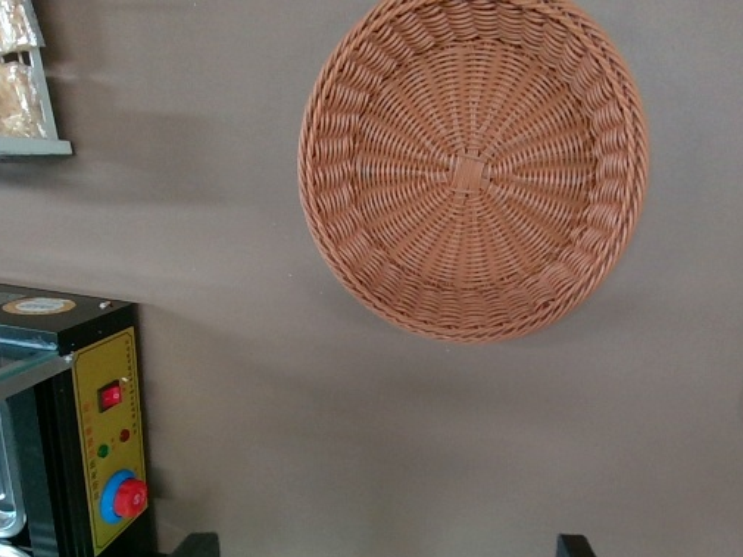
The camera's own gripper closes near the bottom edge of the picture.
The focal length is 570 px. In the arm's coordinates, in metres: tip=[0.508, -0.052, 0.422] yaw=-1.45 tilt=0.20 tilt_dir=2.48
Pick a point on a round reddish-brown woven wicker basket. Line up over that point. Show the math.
Round reddish-brown woven wicker basket: at (475, 133)
Spot straight below the gripper: (478, 288)
Gap right in the image ≈ -0.003 m
Gap up in the image ≈ 0.139 m
Image right, in the arm's axes = (cos(yaw), sin(yaw)) = (cos(-1.45), sin(-1.45)) = (0.121, -0.993)
Image up, in the arm's axes = (-sin(yaw), cos(yaw)) = (0.993, 0.121)
Move = gap right * image right + gap up * image up = -0.003 * (0.121, -0.993) + 0.139 * (0.993, 0.121) = (0.138, 0.020) m
Goal = tip + move = (0.508, -0.052) + (0.138, 0.020) = (0.646, -0.032) m
Length of the move = sqrt(0.138^2 + 0.020^2) = 0.139 m
Lined up before the move (within 0.02 m)? 0.139 >= 0.02, so no
